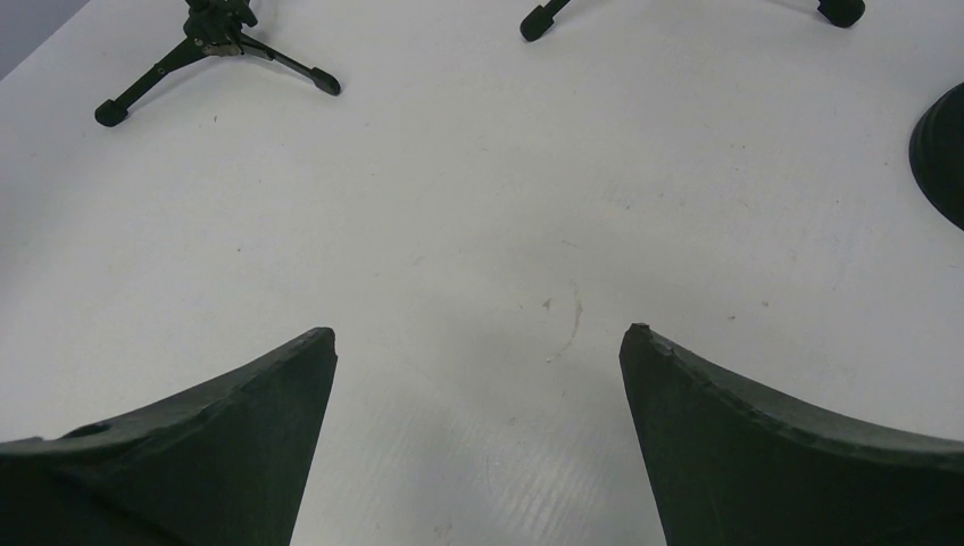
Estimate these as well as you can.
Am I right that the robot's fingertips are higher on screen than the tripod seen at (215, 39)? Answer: no
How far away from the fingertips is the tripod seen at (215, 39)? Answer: 369 mm
